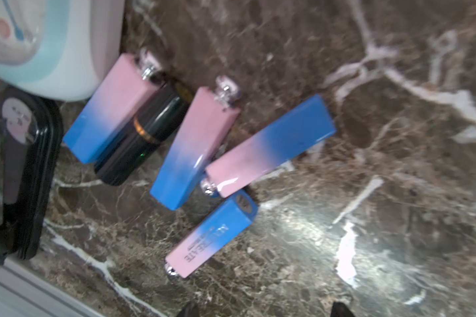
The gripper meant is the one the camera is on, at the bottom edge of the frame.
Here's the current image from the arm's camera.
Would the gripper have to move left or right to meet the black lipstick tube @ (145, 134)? left
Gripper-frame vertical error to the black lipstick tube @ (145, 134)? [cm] up: 5.7 cm
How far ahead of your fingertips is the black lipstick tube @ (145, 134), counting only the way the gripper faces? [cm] 6.1 cm
